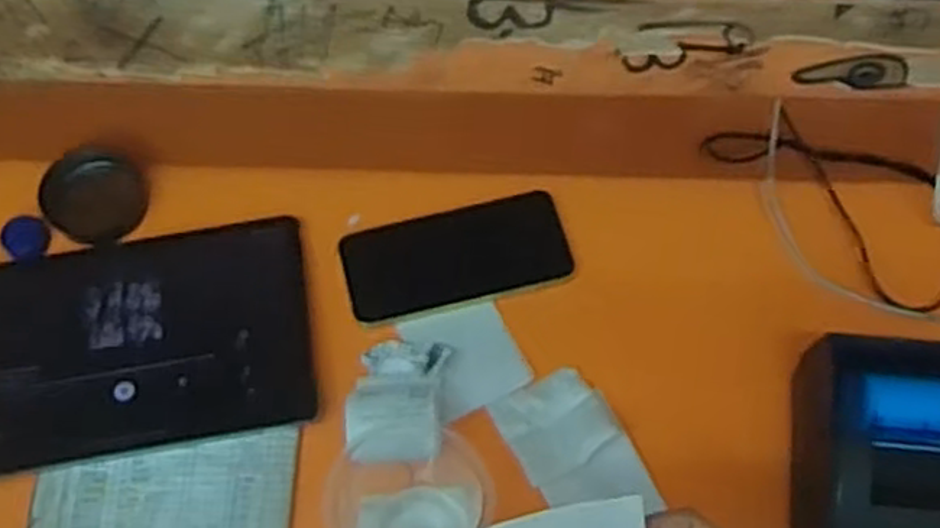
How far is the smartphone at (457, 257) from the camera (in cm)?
66.8
